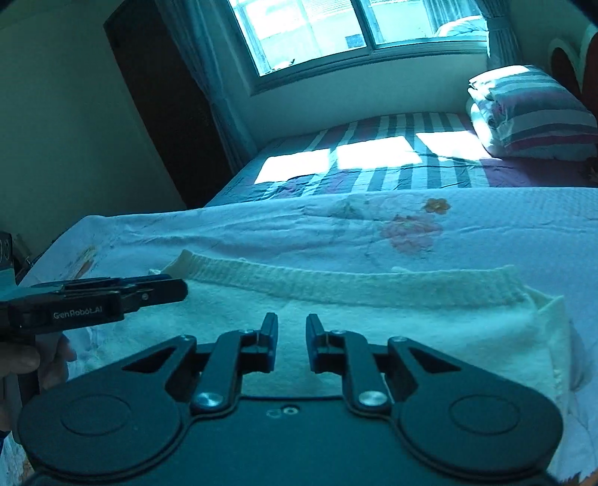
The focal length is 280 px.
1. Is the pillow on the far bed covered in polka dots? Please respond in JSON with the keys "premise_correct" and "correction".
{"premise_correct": false, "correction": "The pillow on the far bed is striped, not covered in polka dots."}
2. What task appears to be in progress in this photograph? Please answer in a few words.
Folding or arranging a garment
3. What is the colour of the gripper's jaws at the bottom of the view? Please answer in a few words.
Black
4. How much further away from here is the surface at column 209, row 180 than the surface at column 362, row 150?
~1.145 meters.
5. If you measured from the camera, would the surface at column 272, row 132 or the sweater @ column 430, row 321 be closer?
The sweater @ column 430, row 321.
